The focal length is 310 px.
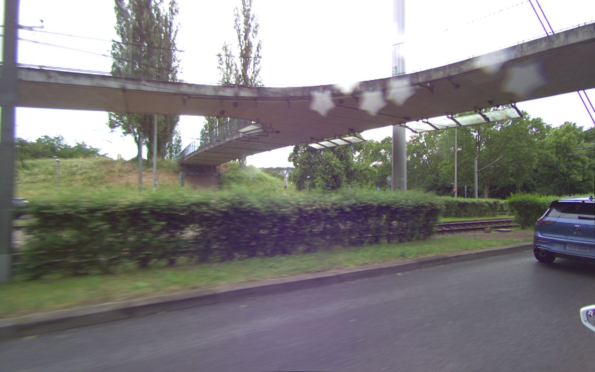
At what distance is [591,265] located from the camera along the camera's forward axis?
5.16 metres

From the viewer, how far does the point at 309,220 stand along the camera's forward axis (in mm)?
7329

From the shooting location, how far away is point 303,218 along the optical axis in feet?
24.1

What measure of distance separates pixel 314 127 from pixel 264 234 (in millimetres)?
12593

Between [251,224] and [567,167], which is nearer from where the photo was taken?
[251,224]

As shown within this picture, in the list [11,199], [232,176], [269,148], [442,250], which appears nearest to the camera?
[11,199]

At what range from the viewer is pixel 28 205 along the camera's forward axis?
4675 mm

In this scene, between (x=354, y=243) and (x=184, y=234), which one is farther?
(x=354, y=243)

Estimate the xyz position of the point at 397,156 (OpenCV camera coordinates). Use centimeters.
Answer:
(575, -179, 1793)

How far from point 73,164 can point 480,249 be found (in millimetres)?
42754

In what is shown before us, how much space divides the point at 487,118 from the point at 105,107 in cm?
1692

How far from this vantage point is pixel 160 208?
563 centimetres

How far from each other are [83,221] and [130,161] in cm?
4023

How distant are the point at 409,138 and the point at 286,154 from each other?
34.5 meters

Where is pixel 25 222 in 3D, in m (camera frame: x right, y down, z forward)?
(-4.28, 0.51, 4.75)

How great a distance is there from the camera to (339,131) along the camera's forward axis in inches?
768

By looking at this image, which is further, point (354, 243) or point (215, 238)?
point (354, 243)

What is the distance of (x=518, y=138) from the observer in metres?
44.6

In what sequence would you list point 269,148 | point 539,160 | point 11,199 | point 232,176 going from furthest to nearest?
point 539,160 > point 232,176 > point 269,148 > point 11,199

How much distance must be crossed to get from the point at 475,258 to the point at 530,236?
120 cm

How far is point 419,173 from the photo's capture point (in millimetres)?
65534

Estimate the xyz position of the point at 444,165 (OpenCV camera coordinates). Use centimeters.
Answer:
(2416, -365, 5090)

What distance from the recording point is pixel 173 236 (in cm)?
582
